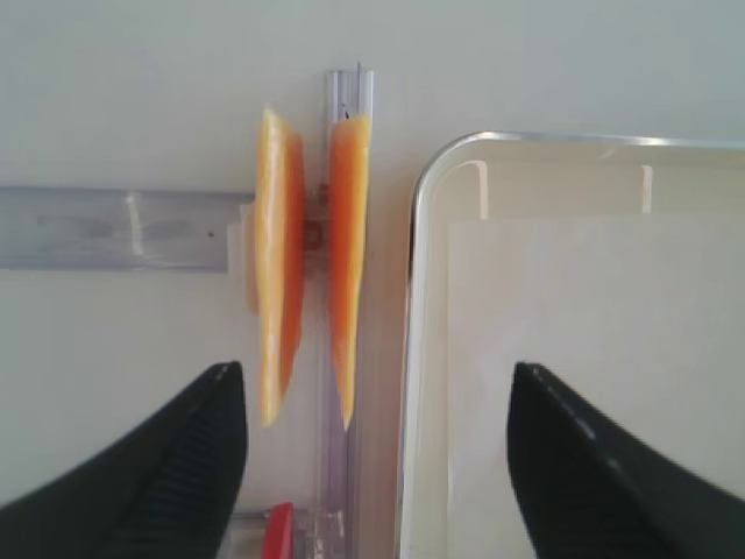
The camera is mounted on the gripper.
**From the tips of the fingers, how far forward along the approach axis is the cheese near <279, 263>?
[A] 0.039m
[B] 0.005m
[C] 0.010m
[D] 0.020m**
A

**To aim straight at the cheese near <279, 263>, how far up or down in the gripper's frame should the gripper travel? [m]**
up: 0.012m

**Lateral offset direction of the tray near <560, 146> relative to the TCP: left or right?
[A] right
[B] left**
A

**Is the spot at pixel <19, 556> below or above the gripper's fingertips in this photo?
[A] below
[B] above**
A

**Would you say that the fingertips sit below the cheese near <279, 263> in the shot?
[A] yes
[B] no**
A

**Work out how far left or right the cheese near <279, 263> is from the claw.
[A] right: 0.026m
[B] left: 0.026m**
B

